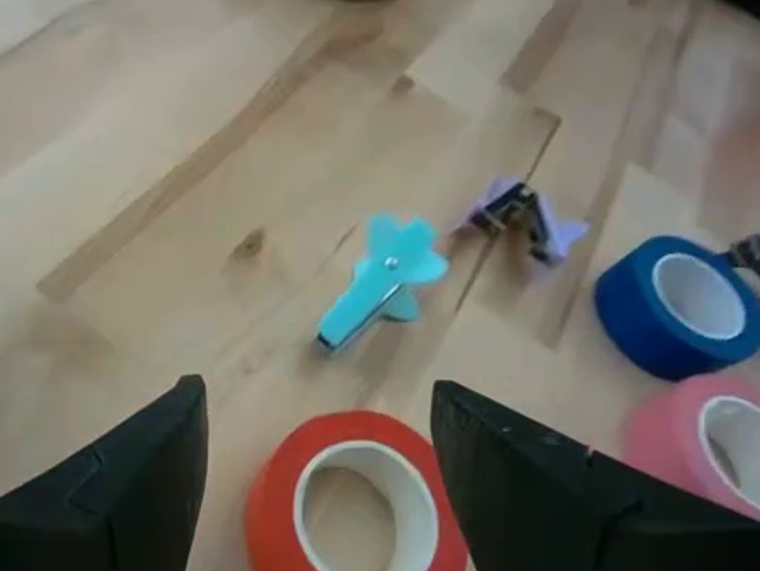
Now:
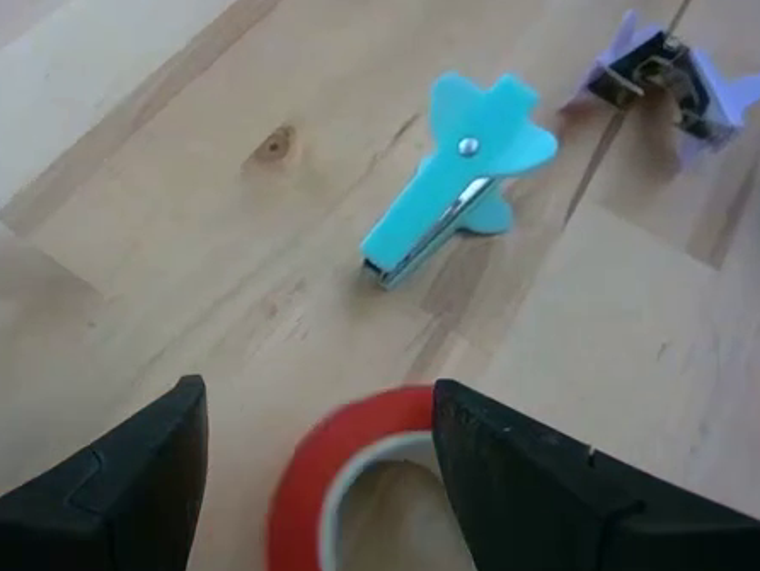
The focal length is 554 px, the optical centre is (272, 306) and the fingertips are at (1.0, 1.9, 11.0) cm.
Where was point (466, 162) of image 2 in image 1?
[389, 273]
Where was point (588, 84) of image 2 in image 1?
[471, 218]
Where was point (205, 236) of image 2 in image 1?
[199, 311]
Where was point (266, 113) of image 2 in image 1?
[245, 218]
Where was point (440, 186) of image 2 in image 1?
[372, 287]
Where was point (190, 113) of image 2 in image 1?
[187, 214]
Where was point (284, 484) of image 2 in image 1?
[259, 488]
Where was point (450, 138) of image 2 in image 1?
[379, 256]
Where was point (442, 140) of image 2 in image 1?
[373, 256]
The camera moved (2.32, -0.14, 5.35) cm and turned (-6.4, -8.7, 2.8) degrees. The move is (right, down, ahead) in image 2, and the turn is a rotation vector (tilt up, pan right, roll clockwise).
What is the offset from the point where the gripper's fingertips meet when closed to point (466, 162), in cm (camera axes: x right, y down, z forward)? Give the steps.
In image 1: (389, 273)
Lens distortion: small
With the camera's turn undone = (389, 273) rotated by (6.4, 8.7, -2.8) degrees = (479, 199)
Shift in y = 199 − 162 = 37 px
Pixels from centre = 199 − 306 = -107 px
Depth = (focal length × move down − pixels from centre × move ahead) / shift = (554 × (-0.14) − (-107) × 5.35) / 37 = (-77.56 − (-572.45)) / 37 = 494.89 / 37 = 13.4 cm
Right of the camera = (x − centre x) × depth / focal length = (466 − 272) × 13.4 / 554 = 4.7 cm
Down from the camera = (y − centre y) × depth / focal length = (162 − 306) × 13.4 / 554 = -3.5 cm
From the fingertips = (right, down, depth) − fingertips = (4.7, -3.5, 13.4) − (1.0, 1.9, 11.0) = (3.7, -5.4, 2.4) cm
Between the fingers? no
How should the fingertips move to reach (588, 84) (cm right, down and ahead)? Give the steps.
In image 1: (471, 218)
Lens distortion: small
With the camera's turn undone = (471, 218) rotated by (6.4, 8.7, -2.8) degrees = (573, 131)
Shift in y = 131 − 84 = 47 px
Pixels from centre = 131 − 306 = -175 px
Depth = (focal length × move down − pixels from centre × move ahead) / shift = (554 × (-0.14) − (-175) × 5.35) / 47 = (-77.56 − (-936.25)) / 47 = 858.69 / 47 = 18.3 cm
Right of the camera ≈ 10.6 cm
Down from the camera ≈ -7.4 cm
From the fingertips = (right, down, depth) − fingertips = (10.6, -7.4, 18.3) − (1.0, 1.9, 11.0) = (9.6, -9.3, 7.3) cm
Between the fingers? no
